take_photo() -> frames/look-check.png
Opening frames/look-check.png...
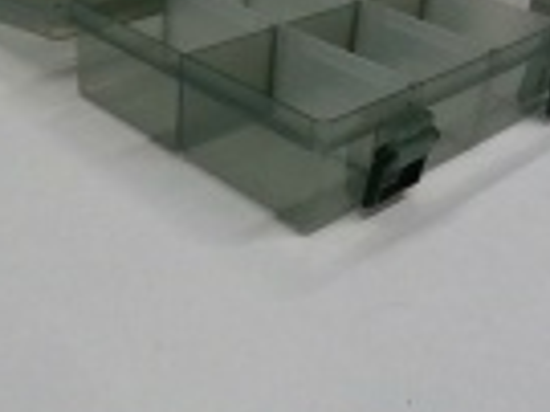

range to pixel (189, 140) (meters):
0.31
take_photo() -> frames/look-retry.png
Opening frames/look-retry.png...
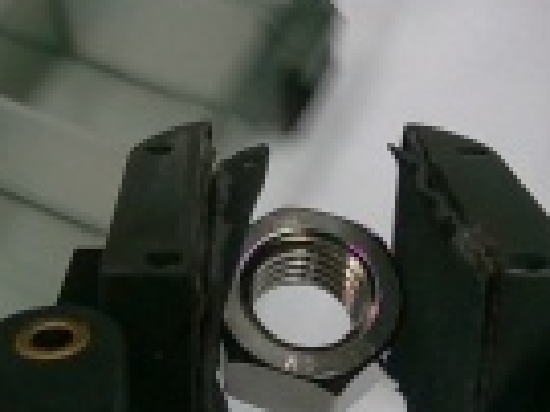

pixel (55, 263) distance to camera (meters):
0.22
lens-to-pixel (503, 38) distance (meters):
0.26
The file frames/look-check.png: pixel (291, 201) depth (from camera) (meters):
0.29
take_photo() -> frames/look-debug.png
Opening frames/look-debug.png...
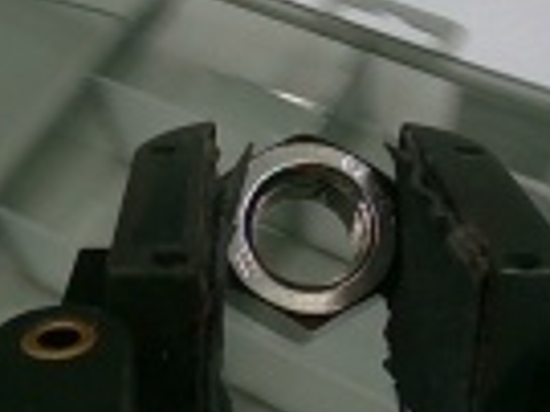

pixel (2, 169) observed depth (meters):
0.23
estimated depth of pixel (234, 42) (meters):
0.28
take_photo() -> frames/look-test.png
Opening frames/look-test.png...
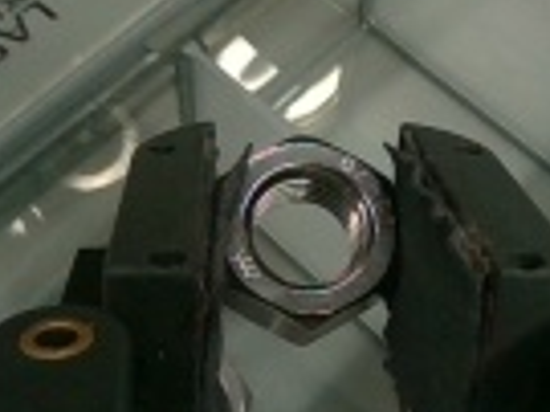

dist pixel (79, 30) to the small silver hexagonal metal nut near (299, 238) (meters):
0.06
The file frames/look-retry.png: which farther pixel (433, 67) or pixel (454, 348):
pixel (433, 67)
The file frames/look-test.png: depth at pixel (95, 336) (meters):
0.07
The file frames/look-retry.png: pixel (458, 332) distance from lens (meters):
0.08
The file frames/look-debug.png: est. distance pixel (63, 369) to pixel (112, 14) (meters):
0.25
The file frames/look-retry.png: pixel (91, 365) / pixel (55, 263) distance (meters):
0.15
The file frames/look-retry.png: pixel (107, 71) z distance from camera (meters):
0.25
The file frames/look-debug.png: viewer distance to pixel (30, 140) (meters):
0.24
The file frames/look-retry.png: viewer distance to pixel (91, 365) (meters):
0.07
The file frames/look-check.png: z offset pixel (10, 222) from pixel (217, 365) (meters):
0.04
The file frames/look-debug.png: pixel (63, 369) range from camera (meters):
0.07
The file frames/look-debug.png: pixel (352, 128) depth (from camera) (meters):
0.27
